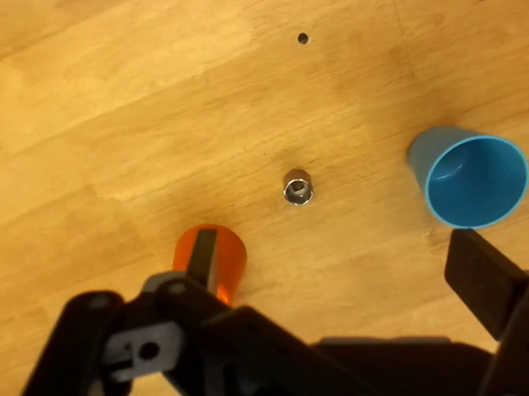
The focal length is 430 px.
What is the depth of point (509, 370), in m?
0.076
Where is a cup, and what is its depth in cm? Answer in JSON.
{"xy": [469, 166], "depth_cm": 38.6}
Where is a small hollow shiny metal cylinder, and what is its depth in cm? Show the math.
Location: (297, 183)
Opposite edges: (298, 169), (298, 205)
Size in the image = 205 - 169 = 36 px
Physical size ≈ 3.5 cm
Distance = focal length × physical size / size in the image = 430 × 3.5 / 36 = 41.8 cm
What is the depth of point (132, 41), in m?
0.381
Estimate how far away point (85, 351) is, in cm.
8.9
